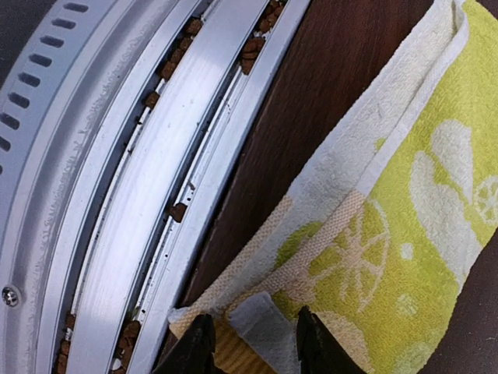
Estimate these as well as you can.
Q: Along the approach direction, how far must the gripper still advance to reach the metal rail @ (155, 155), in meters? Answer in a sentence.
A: Along the gripper's pointing direction, the metal rail @ (155, 155) lies ahead of the fingertips by 0.04 m.
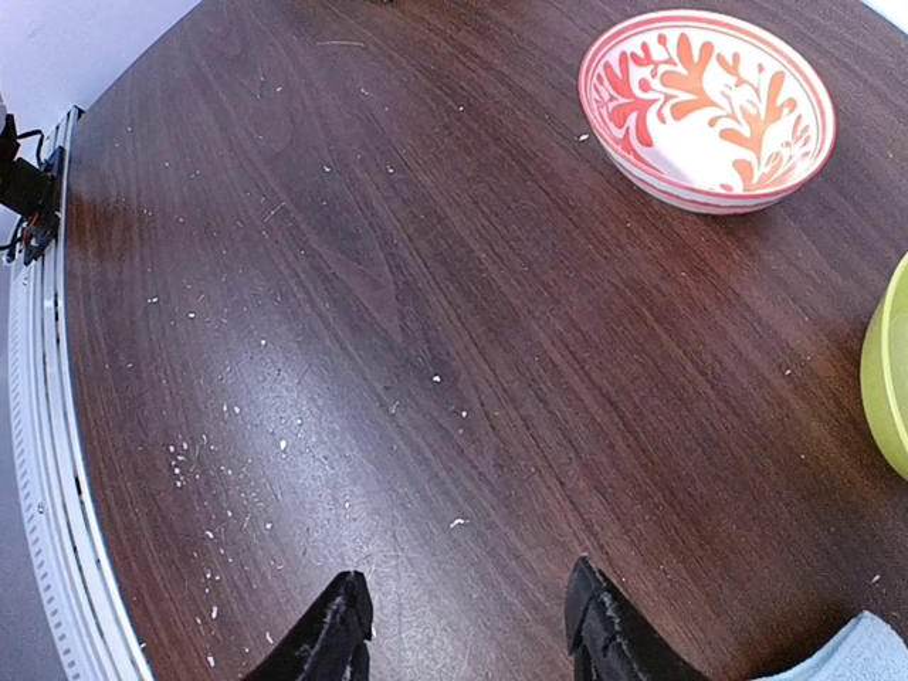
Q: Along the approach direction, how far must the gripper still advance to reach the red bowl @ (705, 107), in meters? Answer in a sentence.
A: Along the gripper's pointing direction, the red bowl @ (705, 107) lies ahead of the fingertips by 0.18 m.
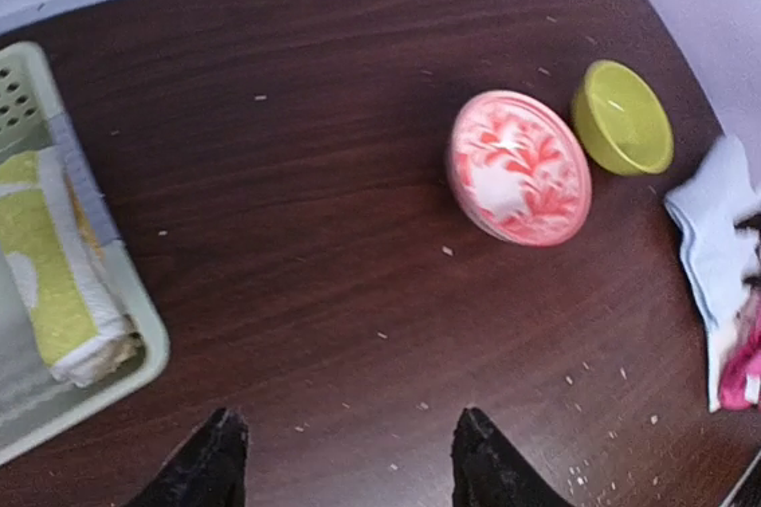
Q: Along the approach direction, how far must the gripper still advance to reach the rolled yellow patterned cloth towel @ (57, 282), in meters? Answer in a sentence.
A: Along the gripper's pointing direction, the rolled yellow patterned cloth towel @ (57, 282) lies ahead of the fingertips by 0.11 m.
